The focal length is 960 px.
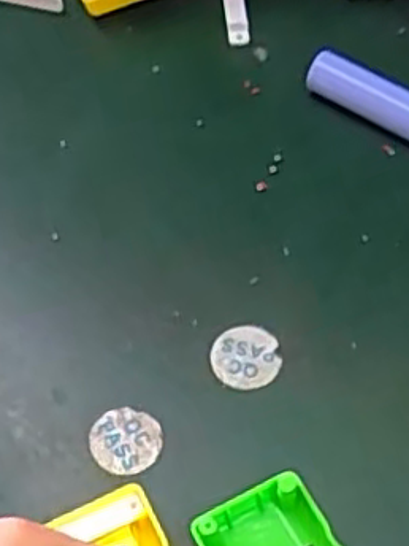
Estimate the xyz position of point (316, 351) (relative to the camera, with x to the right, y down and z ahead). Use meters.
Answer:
(0.044, 0.031, 0.376)

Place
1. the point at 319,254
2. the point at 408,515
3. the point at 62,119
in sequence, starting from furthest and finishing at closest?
the point at 62,119 > the point at 319,254 > the point at 408,515

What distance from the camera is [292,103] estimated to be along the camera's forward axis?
1.446 ft

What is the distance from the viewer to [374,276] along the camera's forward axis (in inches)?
15.44

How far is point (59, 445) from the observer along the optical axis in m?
0.361

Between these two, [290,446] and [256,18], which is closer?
[290,446]

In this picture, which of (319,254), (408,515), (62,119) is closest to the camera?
(408,515)

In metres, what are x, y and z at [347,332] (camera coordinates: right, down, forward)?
(0.057, 0.024, 0.379)

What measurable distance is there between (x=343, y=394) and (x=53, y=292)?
4.90 inches

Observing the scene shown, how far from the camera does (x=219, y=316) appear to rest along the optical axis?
385 millimetres

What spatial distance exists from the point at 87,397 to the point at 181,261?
0.229ft

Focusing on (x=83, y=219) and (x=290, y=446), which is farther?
(x=83, y=219)

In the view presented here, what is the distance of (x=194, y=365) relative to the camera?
374 mm

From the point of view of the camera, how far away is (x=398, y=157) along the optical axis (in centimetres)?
42.2

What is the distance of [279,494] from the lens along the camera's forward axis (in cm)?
33.2

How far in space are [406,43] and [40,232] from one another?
19.2 cm

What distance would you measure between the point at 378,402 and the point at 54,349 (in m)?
0.128

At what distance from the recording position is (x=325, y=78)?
1.396 feet

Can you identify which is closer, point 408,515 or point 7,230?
point 408,515

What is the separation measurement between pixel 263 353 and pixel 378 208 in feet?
0.278

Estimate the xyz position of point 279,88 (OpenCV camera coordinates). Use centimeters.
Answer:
(3.5, -8.3, 44.6)

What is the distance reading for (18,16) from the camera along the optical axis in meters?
0.471

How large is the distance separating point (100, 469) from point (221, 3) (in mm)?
229
